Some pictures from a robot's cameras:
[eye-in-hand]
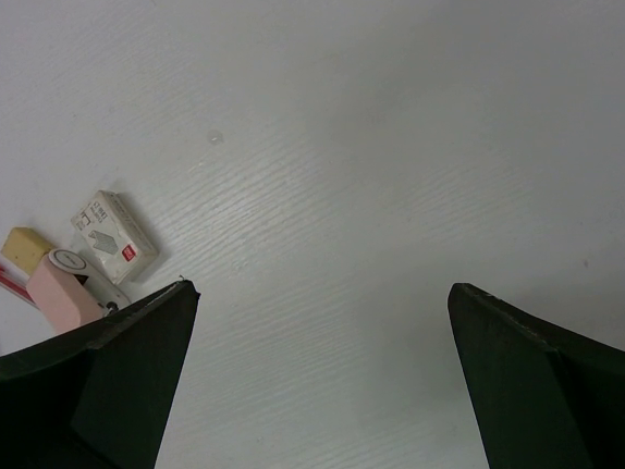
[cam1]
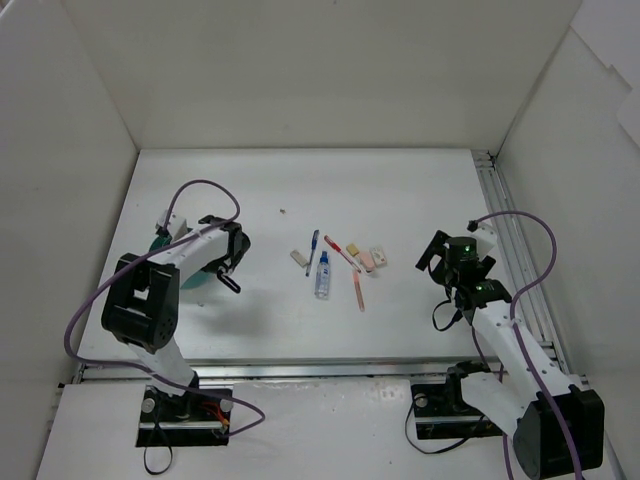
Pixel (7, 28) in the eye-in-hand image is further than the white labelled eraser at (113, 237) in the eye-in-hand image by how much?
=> 4.4 cm
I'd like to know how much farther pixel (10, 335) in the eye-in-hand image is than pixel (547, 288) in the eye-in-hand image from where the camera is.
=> 8.5 cm
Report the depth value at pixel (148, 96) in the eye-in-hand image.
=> 28.3 cm
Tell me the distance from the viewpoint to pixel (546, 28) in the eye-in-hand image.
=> 22.3 cm
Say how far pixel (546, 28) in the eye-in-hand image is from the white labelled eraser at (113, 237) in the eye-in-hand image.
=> 27.6 cm
